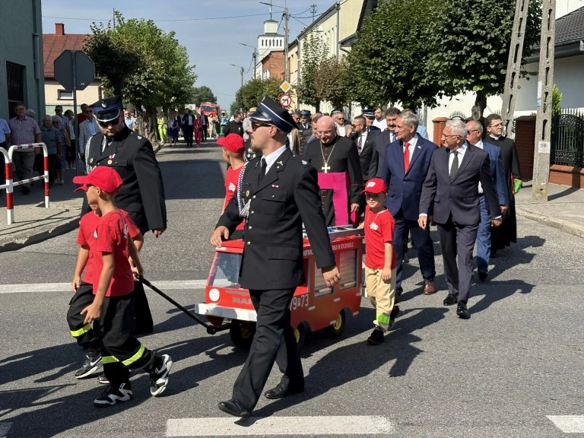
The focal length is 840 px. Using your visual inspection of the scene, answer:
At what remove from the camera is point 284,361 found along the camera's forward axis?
546cm

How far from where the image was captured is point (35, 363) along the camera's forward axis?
6289 millimetres

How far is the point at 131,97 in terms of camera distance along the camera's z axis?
37.6 meters

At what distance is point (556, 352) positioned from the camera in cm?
670

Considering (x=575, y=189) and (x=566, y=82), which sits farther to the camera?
(x=566, y=82)

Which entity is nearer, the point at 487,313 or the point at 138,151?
the point at 138,151

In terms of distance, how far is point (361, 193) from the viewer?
9211mm

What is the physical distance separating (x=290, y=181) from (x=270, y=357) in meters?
1.06

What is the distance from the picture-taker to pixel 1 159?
18125mm

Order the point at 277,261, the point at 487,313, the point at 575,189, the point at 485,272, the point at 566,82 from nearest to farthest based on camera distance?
the point at 277,261
the point at 487,313
the point at 485,272
the point at 575,189
the point at 566,82

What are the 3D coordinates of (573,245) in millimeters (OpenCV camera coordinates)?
(4166, 399, 12352)

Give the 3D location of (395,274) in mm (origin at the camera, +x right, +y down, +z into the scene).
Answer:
(870, 466, 7055)

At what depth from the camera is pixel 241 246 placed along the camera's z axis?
637 cm

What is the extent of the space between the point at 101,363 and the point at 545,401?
3149mm

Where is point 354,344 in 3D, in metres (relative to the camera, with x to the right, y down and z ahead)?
(0.52, 1.04, 6.95)

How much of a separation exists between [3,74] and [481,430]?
57.6ft

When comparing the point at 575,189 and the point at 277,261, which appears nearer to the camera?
the point at 277,261

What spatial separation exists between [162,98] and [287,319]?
36.0 metres

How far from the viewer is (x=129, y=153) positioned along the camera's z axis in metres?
6.56

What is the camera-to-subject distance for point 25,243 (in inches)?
468

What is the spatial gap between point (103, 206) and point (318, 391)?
6.22 ft

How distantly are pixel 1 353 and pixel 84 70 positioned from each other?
1434 centimetres

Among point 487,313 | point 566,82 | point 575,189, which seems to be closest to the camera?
point 487,313
